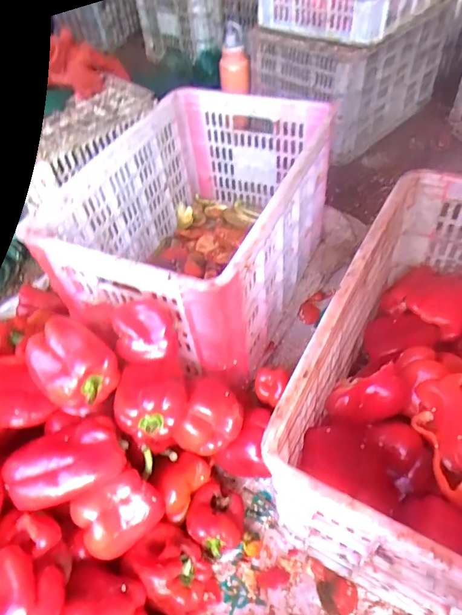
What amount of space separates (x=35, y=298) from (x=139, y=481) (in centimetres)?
47.9

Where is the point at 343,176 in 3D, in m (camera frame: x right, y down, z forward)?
(0.288, -0.338, 1.112)

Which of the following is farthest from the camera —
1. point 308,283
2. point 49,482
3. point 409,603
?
point 308,283

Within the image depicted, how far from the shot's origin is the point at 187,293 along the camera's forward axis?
0.546 meters

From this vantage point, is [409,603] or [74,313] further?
[74,313]

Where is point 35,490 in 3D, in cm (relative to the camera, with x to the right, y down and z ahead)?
(-21.6, 20.3, 48.1)

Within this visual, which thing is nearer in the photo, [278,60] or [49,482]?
[49,482]

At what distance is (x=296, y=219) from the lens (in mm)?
764

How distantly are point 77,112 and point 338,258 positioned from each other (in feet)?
2.038

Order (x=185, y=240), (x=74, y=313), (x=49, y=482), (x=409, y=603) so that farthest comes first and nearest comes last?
(x=185, y=240) > (x=74, y=313) > (x=409, y=603) > (x=49, y=482)

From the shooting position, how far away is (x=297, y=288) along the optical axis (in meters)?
0.903

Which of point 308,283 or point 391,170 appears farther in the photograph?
point 391,170

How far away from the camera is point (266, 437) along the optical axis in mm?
414

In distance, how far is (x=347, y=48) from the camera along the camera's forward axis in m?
0.958

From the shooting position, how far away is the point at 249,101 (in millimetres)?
850

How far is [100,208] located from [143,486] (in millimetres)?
488

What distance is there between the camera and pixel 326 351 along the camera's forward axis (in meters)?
0.489

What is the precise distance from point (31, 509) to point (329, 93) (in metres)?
1.047

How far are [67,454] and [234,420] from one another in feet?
0.742

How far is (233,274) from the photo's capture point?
1.786 feet

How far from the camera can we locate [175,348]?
0.586 metres

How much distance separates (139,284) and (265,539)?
0.401 meters

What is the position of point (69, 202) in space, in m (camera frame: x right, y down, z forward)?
(-0.266, -0.173, 0.716)
